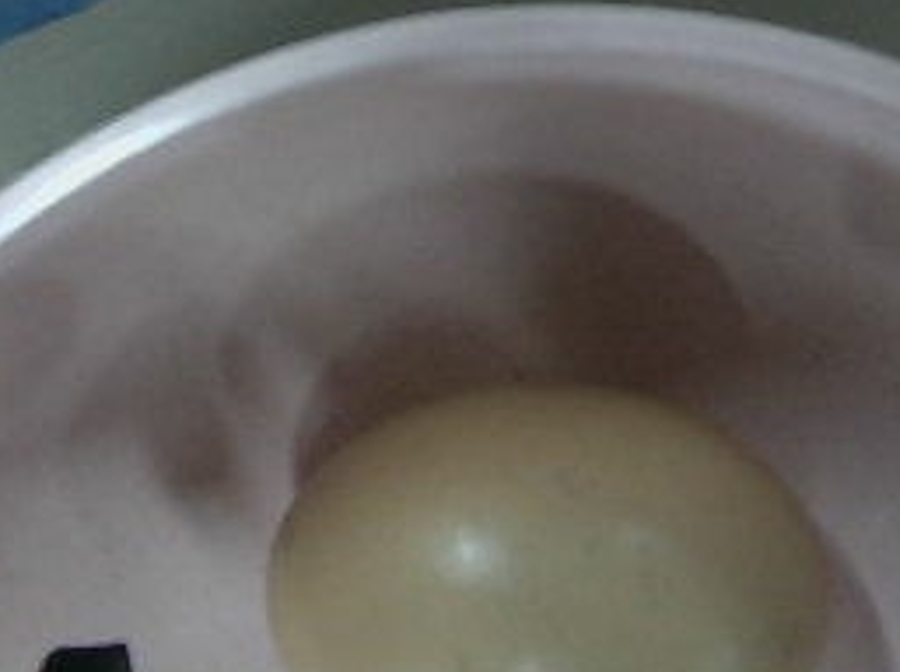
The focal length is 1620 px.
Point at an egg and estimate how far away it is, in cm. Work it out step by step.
Pixel: (544, 593)
Edges: (267, 595), (828, 595)
Apparent span = 828 − 267 = 561 px
True span ≈ 6.0 cm
Distance = focal length × true span ÷ apparent span = 1620 × 6.0 ÷ 561 = 17.3 cm
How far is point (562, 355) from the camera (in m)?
0.191
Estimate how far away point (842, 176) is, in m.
0.182
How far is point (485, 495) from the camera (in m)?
0.168
